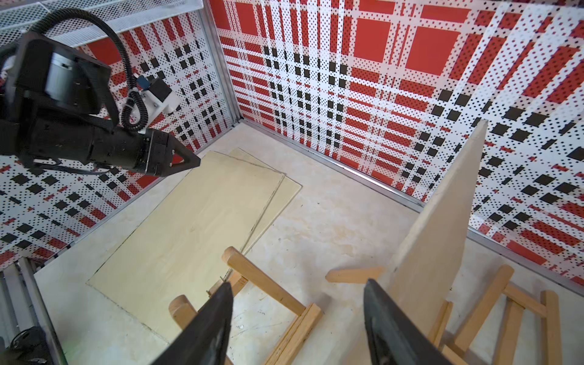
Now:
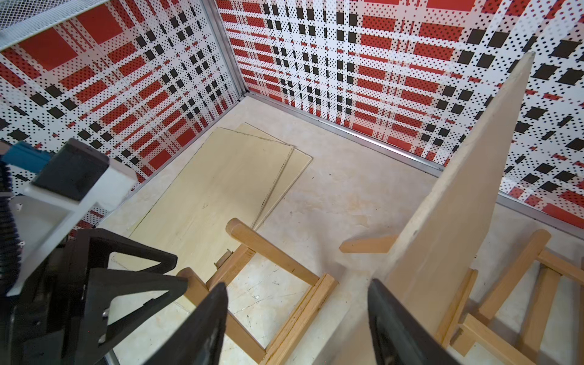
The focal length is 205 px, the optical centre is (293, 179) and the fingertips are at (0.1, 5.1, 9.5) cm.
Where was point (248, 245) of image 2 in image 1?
[242, 273]
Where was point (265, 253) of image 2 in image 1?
[255, 280]
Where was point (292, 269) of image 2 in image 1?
[280, 298]
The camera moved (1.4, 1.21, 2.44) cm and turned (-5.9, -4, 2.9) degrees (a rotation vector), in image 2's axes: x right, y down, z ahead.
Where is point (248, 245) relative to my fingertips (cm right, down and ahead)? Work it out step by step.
Same point in image 1: (242, 273)
Lens distortion: small, but non-square pixels can throw off triangulation
Depth by eye: about 24.9 cm
Right of the camera: about -5.5 cm
Down from the camera: about 7.4 cm
Offset = (right, down, depth) - fingertips = (-5.5, 7.4, 24.9) - (0.1, 5.1, 9.5) = (-5.6, 2.3, 15.4) cm
Would closing now pinch that exact spot? no
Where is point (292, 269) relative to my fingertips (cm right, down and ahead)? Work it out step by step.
Same point in image 1: (280, 298)
Lens distortion: small
Corrected for the turn = (280, 298) rotated by (5.9, 4, -2.9) degrees = (300, 271)
Shift in x = 300 - 292 = 8 px, too small to triangulate
Depth by eye: about 31.9 cm
Right of the camera: about -0.3 cm
Down from the camera: about 13.1 cm
Offset = (right, down, depth) - fingertips = (-0.3, 13.1, 31.9) - (0.1, 5.1, 9.5) = (-0.4, 8.0, 22.4) cm
Would closing now pinch that exact spot? no
